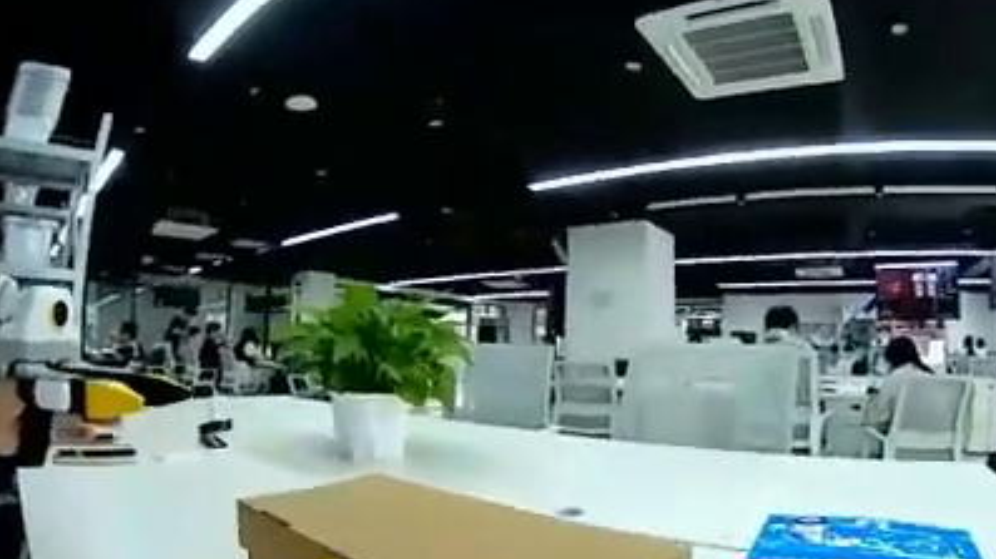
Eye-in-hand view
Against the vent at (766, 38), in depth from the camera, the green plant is closer.
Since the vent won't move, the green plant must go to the right in the image to meet it.
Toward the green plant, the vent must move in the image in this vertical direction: down.
